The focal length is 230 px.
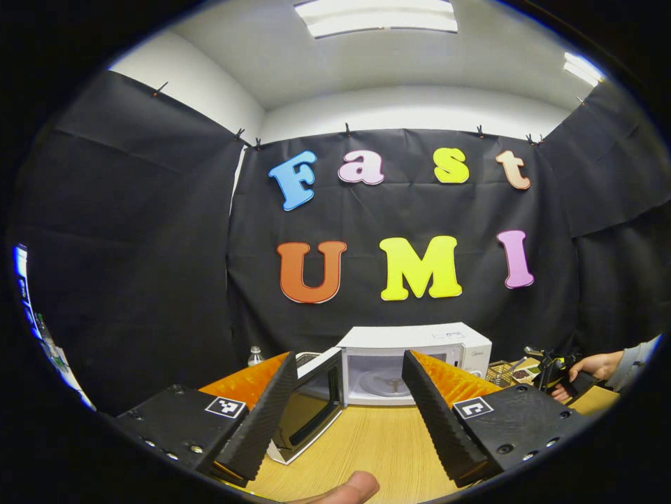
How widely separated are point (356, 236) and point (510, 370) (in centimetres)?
87.6

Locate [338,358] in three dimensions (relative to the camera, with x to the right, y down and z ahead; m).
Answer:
(0.003, 0.308, 0.511)

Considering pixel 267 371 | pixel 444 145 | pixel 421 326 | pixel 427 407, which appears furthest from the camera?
pixel 444 145

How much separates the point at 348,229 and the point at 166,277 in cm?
83.5

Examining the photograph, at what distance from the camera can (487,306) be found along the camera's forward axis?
78.7 cm

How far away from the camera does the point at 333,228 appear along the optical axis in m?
1.016

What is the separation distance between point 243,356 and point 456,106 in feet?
7.158

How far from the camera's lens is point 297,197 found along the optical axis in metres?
1.073

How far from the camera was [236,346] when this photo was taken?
3.127 ft

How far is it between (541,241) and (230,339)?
1.654m

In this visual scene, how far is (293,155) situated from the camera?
1.131 metres

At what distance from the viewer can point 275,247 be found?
1.033 meters

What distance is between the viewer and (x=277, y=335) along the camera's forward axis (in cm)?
93.5

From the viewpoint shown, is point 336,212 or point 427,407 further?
point 336,212

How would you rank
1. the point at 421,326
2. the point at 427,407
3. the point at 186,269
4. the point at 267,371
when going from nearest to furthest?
the point at 427,407
the point at 267,371
the point at 421,326
the point at 186,269

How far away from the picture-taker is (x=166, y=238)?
72.4cm

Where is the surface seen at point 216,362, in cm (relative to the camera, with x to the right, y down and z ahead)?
(-57.6, 58.0, 82.2)

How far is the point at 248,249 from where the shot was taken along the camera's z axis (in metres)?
1.042

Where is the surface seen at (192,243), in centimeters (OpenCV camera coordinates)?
(-63.4, -4.5, 84.4)

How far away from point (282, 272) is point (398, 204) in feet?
2.101

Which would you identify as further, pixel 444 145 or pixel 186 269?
pixel 444 145

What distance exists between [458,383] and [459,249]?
94.7 cm

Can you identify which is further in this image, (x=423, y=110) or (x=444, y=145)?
(x=423, y=110)
